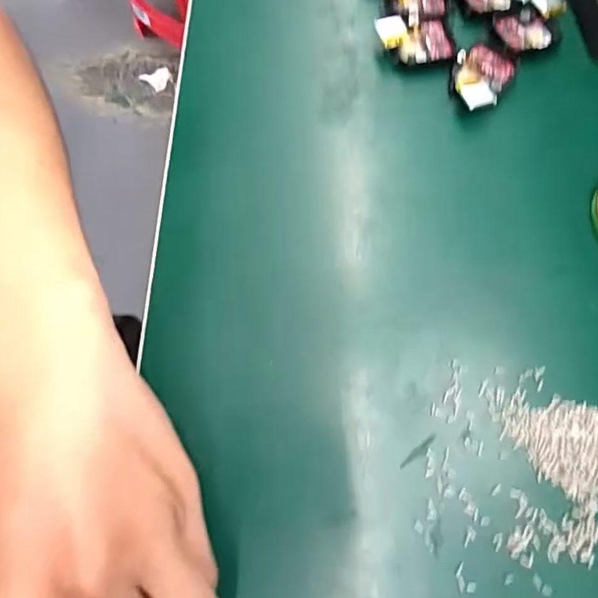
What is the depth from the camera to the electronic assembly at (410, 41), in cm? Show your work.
Edge pixels: (379, 41), (453, 41)
Physical size across the line of sight ≈ 5.1 cm
Apparent size = 453 - 379 = 74 px
Focal length ≈ 470 px
Depth = focal length × physical size / apparent size = 470 × 5.1 / 74 = 32.4 cm
